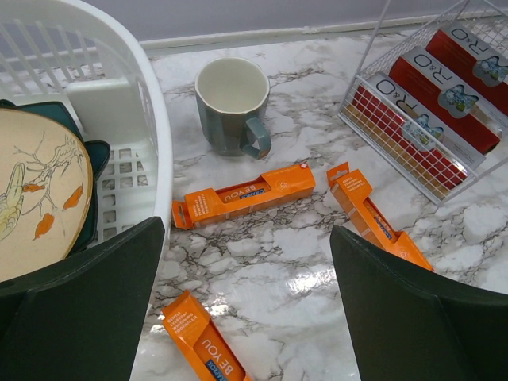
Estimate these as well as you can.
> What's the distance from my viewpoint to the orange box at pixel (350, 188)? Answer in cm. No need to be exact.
about 39 centimeters
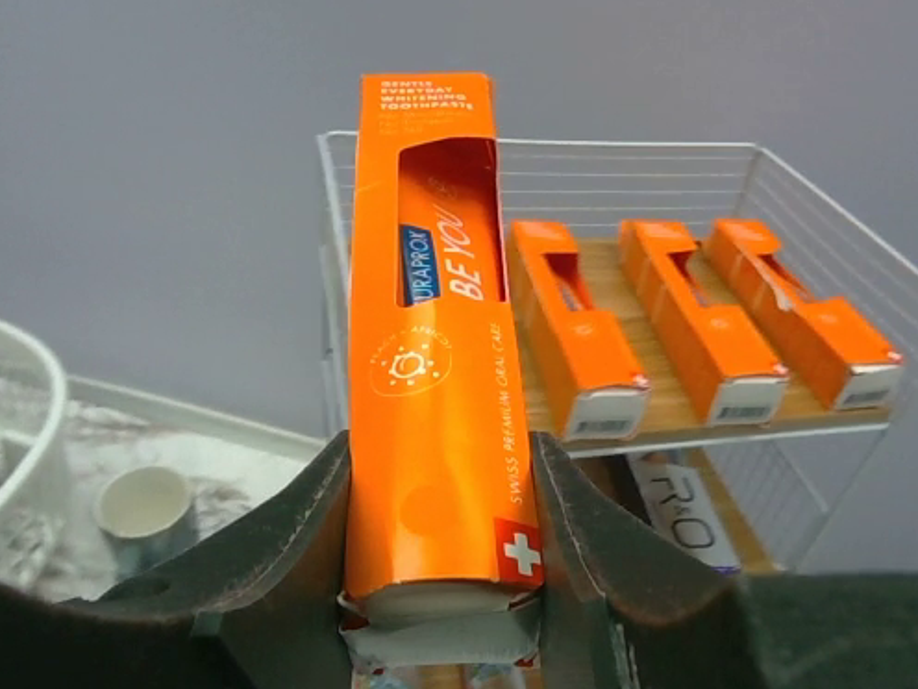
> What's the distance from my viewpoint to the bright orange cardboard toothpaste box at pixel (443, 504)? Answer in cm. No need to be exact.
about 11 centimeters
